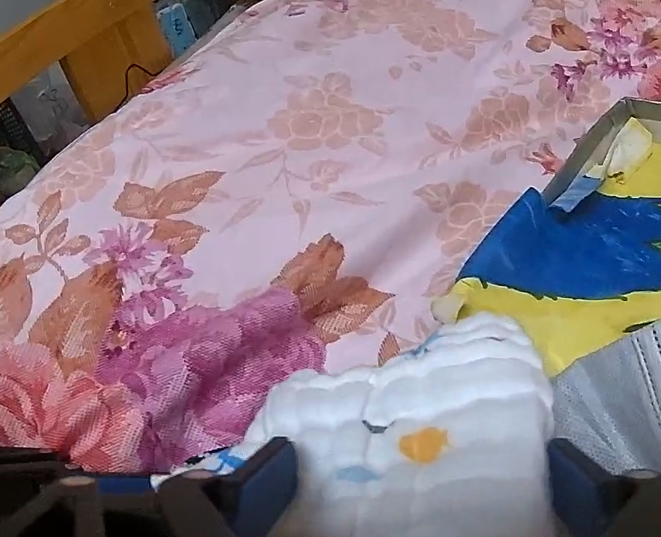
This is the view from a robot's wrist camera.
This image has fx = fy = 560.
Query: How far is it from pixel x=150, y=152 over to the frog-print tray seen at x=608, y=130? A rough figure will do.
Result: I'd say 292 mm.
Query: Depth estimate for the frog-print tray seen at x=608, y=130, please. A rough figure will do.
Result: Its depth is about 329 mm.
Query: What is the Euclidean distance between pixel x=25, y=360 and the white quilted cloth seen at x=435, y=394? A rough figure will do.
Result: Estimated: 211 mm.
